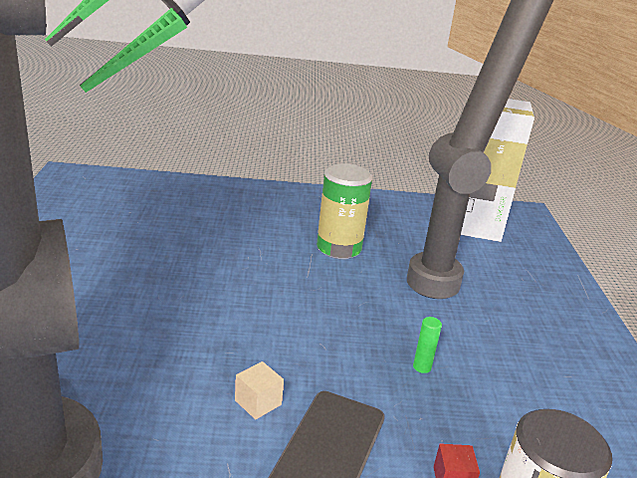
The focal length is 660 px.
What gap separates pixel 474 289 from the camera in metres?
0.902

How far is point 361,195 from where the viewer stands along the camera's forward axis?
2.916 ft

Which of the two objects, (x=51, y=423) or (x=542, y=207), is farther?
(x=542, y=207)

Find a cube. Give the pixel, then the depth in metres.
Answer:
[456,462], 0.593 metres

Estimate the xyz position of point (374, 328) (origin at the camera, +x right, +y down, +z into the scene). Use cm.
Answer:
(6.9, 10.9, 80.5)

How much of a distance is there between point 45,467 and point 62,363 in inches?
6.91

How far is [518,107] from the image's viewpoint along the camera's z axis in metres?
0.959

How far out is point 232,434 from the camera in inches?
25.07

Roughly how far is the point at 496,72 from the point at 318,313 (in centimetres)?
35.3

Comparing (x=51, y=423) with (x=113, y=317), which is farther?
(x=113, y=317)

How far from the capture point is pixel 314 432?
638 millimetres

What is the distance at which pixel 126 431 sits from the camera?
628mm

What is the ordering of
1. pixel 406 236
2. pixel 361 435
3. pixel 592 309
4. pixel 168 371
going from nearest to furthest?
pixel 361 435
pixel 168 371
pixel 592 309
pixel 406 236

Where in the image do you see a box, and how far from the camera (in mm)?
[504,172], 973 mm

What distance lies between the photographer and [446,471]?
0.584 m

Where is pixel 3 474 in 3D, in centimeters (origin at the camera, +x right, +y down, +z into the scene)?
(-24.9, 18.6, 52.2)

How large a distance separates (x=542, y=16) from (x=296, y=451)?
1.721ft

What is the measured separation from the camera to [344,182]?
2.872 ft

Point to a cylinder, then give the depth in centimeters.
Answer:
[427, 345], 72.0 centimeters

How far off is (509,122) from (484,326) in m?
0.300
